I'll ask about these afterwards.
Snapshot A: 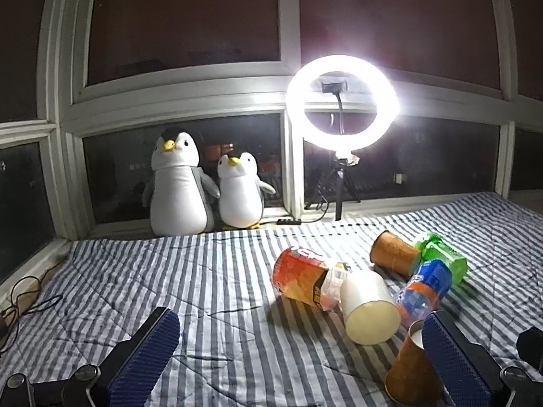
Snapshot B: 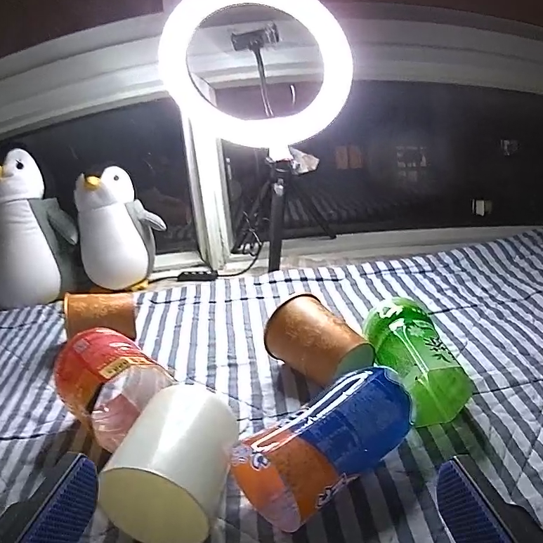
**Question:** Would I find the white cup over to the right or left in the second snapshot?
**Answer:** Left

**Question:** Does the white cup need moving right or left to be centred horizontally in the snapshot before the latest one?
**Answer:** Left

